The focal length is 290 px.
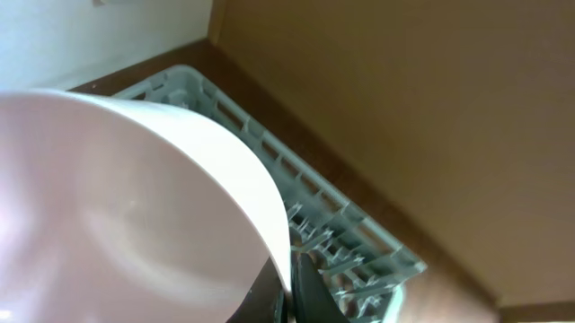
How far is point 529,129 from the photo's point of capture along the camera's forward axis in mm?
370

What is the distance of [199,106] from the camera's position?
46.9cm

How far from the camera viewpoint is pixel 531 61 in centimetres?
33.3

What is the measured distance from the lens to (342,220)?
435mm

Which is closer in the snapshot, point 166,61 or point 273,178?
point 273,178

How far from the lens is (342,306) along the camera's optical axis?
406 mm

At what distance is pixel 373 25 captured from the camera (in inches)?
16.46

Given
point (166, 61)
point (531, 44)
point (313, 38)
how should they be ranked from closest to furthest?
point (531, 44) < point (313, 38) < point (166, 61)

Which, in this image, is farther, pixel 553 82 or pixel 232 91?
pixel 232 91

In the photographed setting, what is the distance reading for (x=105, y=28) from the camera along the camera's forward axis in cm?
44.2

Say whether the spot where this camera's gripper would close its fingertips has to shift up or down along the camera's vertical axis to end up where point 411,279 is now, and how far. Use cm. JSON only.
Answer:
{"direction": "down", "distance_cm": 17.3}

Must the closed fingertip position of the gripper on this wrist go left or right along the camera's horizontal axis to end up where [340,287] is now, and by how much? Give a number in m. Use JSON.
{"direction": "right", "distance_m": 0.081}

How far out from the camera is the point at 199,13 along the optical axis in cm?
58.0

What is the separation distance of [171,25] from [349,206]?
1.517 ft

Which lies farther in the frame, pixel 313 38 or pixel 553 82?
pixel 313 38

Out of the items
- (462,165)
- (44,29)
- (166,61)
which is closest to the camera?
(44,29)

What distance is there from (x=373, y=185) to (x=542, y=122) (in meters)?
0.283

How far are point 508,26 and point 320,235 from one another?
0.354 meters

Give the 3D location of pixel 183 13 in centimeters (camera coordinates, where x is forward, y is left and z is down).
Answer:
(55.1, 19.3, -28.0)

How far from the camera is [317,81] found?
530 millimetres

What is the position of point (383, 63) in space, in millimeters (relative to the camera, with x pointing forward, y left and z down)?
(440, -149, -148)

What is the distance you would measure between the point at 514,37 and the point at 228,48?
495mm

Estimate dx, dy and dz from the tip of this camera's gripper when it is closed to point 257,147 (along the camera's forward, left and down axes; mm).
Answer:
(355, 42, -55)

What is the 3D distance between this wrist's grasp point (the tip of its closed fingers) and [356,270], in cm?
39.3

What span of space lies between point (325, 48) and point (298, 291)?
18.69 inches

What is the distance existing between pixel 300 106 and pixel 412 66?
9.10 inches

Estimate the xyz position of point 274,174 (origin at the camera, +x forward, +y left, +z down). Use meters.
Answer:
(0.458, 0.017, 0.022)
